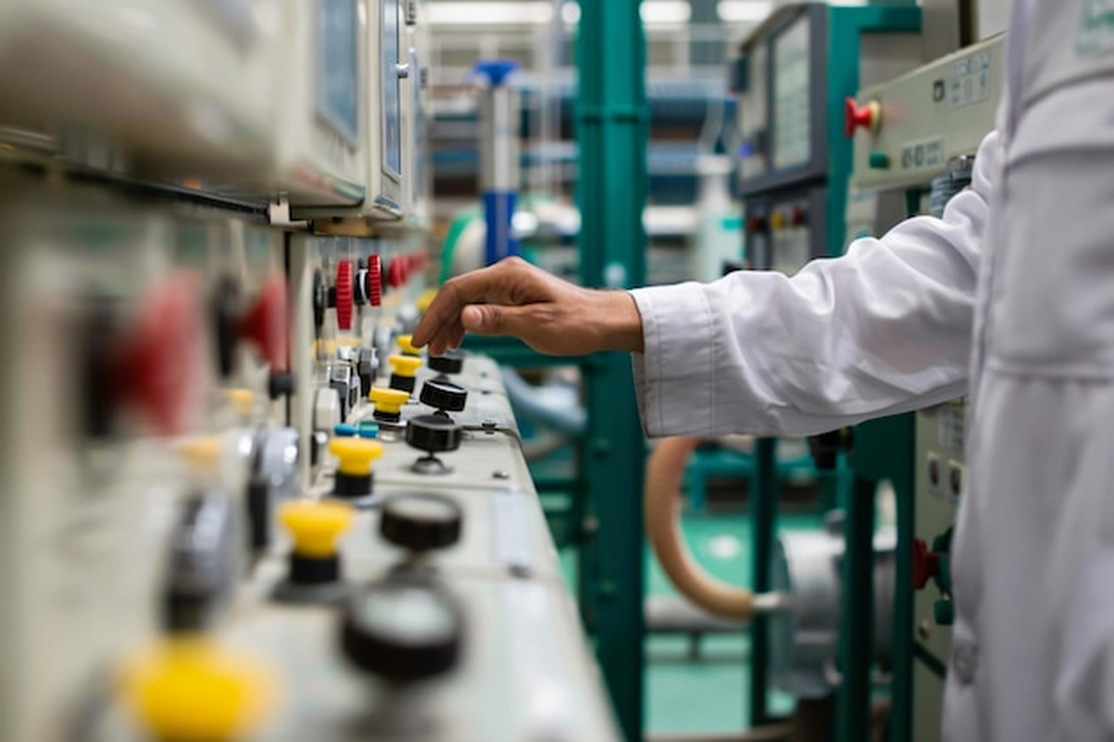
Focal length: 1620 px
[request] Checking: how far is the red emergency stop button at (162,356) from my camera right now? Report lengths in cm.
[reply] About 43.1 centimeters from the camera.
